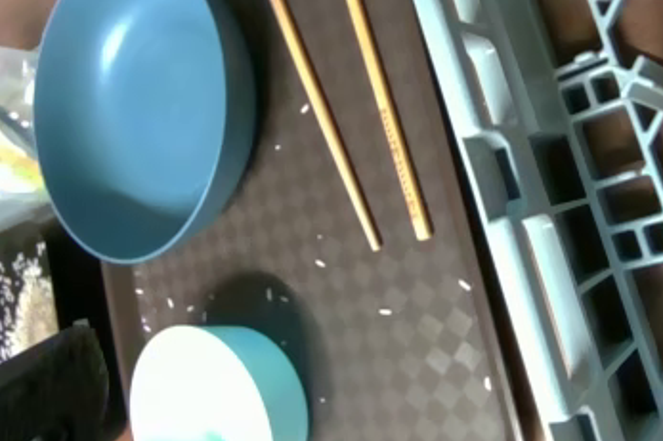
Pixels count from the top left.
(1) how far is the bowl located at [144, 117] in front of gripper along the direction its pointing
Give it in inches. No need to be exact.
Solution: Around 14 in forward.
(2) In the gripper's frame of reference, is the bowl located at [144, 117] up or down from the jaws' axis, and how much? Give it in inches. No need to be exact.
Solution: Go 4 in down.
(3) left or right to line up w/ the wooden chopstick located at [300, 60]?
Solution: Hmm, left.
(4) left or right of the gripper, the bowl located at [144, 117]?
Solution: The answer is left.
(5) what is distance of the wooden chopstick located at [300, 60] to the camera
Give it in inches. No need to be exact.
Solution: Estimated at 15 in.
